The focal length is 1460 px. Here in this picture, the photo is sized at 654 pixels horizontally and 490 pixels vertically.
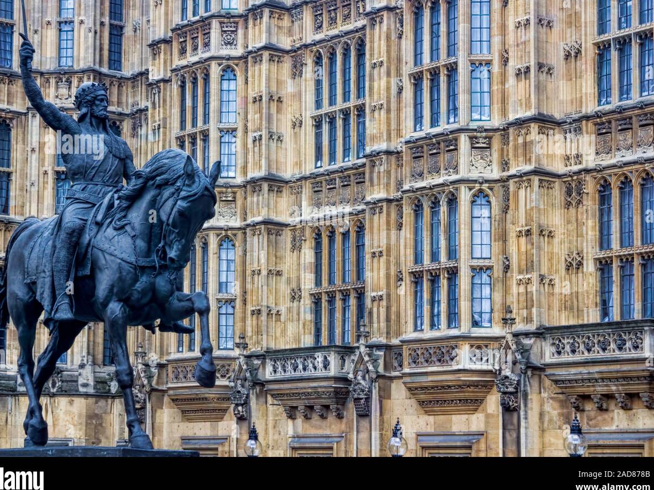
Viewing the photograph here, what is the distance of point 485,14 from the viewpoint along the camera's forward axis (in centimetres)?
3601

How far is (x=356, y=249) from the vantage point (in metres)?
40.1

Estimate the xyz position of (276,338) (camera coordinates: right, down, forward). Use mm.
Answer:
(-1432, 2674, 41685)

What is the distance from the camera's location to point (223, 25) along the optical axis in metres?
43.5

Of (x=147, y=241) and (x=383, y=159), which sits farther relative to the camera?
(x=383, y=159)

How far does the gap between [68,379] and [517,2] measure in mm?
19979

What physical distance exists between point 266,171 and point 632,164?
12.5 meters

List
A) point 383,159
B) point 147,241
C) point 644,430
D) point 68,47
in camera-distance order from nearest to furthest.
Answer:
point 147,241 < point 644,430 < point 383,159 < point 68,47

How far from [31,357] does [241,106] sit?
2495 centimetres

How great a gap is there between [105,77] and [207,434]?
13123mm

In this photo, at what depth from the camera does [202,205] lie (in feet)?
55.9

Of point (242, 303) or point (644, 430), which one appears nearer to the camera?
point (644, 430)

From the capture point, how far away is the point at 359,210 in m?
39.8

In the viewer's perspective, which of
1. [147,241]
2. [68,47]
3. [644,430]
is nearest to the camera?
[147,241]

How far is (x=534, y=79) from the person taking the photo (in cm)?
3446

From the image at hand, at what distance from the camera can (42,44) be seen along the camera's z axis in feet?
159

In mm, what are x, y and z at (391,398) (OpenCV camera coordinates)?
(1628, 3901, 37204)

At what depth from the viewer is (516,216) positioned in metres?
34.6

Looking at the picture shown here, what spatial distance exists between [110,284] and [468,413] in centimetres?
1918

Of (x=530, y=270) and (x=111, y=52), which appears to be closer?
(x=530, y=270)

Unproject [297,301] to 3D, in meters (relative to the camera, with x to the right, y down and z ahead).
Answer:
(-0.83, 1.62, 41.69)

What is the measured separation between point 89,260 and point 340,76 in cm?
2415

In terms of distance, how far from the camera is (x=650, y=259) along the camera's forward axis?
3270 centimetres
